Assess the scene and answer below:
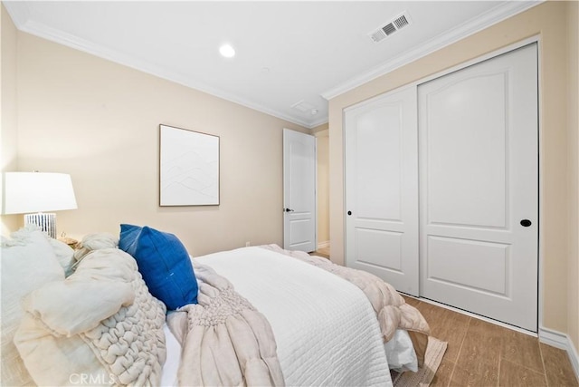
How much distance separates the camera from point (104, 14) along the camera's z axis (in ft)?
5.92

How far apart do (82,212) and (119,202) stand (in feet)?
0.97

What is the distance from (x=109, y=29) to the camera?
1.97 metres

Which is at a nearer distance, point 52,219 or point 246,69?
point 52,219

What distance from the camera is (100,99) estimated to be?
87.2 inches

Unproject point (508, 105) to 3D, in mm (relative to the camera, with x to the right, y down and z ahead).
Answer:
(1854, -742, 1871)

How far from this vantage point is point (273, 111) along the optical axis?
3.73m

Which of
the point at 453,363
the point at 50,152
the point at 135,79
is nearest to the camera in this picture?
the point at 453,363

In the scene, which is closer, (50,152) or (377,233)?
(50,152)

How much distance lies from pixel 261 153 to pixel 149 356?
3186 millimetres

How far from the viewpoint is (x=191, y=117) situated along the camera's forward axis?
2.86 metres

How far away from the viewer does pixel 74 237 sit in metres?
2.08

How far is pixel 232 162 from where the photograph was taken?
3273mm

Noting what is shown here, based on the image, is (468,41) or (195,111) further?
(195,111)

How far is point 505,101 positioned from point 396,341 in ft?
6.98

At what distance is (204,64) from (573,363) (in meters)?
3.93

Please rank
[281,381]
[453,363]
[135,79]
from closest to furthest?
1. [281,381]
2. [453,363]
3. [135,79]

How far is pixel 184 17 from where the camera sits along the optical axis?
6.10 feet

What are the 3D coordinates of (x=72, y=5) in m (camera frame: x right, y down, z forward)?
(-1.70, -1.47, 1.74)

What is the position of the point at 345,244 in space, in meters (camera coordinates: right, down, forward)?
(0.77, 0.70, 3.08)

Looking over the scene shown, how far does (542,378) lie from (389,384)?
1091 mm

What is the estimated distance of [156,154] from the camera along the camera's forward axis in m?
2.58

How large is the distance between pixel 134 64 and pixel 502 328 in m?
4.30
